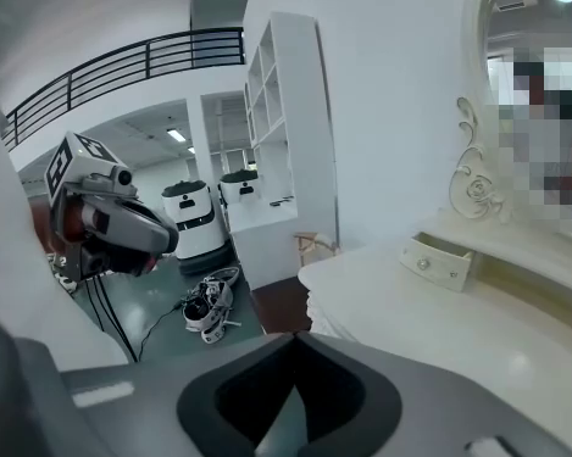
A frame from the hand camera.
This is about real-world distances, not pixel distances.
Query: Measure the straight-line distance from the spot at (289, 126) to the spot at (428, 135).
Result: Straight line: 67.3 centimetres.
Query: Compare the depth of the spot at (356, 163) and the spot at (449, 354). Which is farther?
Result: I'd go with the spot at (356, 163).
Query: What's the range from the camera to the spot at (220, 87)?
Result: Depth: 254.0 centimetres.
Query: Depth reading at the spot at (192, 341)?
Result: Approximately 124.8 centimetres.
Query: Quick one: depth of the spot at (289, 244)?
Result: 110.1 centimetres, roughly.
Query: I'd like the distance from the camera to the spot at (289, 126).
Result: It's roughly 93.0 centimetres from the lens.
Query: Determine whether the spot at (428, 135) is positioned at a distance of less than 30 centimetres from the camera. Write 1 for yes and 0 for no.
Result: 0
Query: What distance is there between the spot at (220, 87) and the spot at (192, 341)?
Result: Roughly 343.8 centimetres in a straight line.
